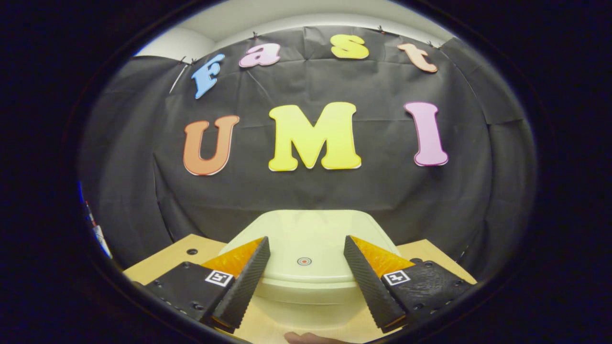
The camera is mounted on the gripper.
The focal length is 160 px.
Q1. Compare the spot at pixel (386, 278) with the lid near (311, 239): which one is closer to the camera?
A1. the spot at pixel (386, 278)

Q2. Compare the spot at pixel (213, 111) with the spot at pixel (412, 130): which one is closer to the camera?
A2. the spot at pixel (412, 130)

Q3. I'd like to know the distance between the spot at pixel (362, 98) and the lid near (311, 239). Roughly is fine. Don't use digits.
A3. fifty-nine centimetres

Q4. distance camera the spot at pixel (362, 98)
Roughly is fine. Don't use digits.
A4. fifty-one centimetres

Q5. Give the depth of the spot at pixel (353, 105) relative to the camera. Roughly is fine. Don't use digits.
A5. fifty-two centimetres

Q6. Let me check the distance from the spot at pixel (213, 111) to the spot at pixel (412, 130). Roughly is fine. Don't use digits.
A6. eighty-six centimetres

